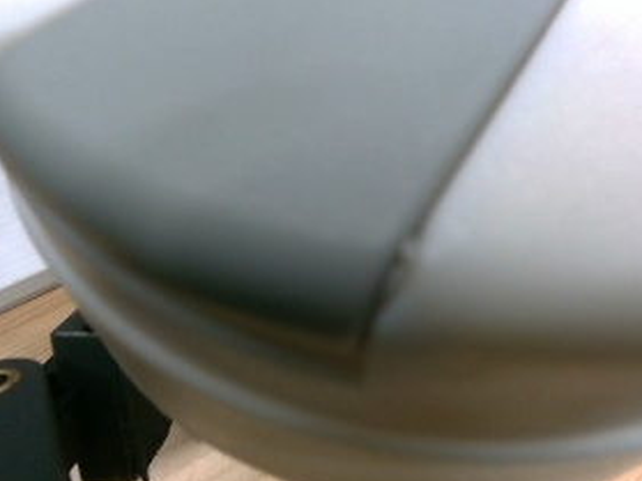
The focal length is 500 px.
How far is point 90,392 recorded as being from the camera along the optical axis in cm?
6.8

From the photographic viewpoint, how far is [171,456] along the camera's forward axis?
0.16 meters

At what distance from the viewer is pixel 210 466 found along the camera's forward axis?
159 millimetres

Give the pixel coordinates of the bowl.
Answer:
[541, 224]

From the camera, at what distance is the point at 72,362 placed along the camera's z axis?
0.225ft

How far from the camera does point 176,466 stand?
0.521ft

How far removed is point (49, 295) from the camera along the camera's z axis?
0.19 meters

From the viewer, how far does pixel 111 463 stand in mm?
69
